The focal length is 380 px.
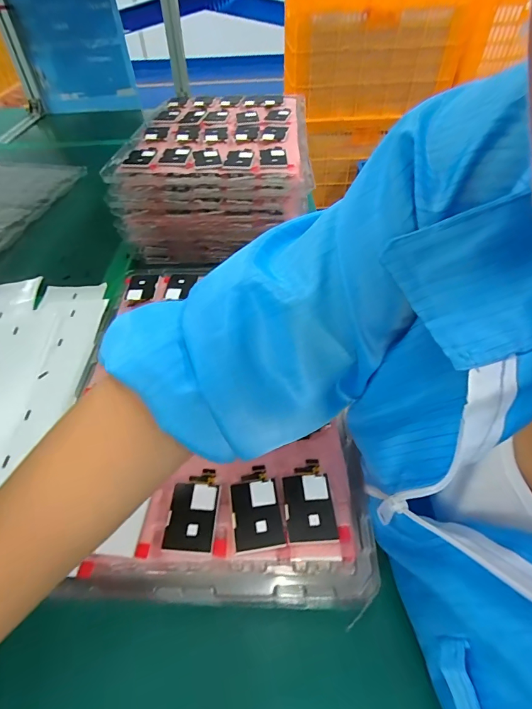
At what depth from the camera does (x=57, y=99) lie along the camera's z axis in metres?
1.008

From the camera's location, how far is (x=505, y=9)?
1.068 metres

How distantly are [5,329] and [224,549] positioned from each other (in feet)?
1.189

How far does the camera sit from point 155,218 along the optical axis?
0.488 meters

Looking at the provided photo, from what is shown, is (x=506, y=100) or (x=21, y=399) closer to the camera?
(x=506, y=100)

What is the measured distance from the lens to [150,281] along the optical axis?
460 millimetres

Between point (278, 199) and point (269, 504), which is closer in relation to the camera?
point (269, 504)

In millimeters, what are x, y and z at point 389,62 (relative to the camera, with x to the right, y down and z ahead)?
(408, -969, 1199)

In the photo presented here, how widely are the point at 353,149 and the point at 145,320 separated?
1.543 m

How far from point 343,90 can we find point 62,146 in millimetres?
943

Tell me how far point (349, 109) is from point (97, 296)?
1.264 metres

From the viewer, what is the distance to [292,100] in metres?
0.599

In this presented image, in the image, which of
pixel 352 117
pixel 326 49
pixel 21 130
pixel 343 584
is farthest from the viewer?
pixel 352 117

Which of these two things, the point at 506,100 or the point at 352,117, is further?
the point at 352,117

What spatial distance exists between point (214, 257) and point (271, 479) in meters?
0.340

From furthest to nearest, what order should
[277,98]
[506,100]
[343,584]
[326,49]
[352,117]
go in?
[352,117] → [326,49] → [277,98] → [343,584] → [506,100]

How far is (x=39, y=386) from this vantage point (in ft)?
1.291

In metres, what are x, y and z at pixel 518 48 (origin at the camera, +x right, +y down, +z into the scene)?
(0.786, -0.956, 1.136)

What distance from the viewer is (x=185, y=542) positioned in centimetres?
27.3

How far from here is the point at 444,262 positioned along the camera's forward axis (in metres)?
0.167

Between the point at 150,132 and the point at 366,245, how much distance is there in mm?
481

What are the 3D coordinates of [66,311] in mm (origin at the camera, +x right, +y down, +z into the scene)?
(-249, -55, 464)

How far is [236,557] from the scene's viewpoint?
27.3 centimetres
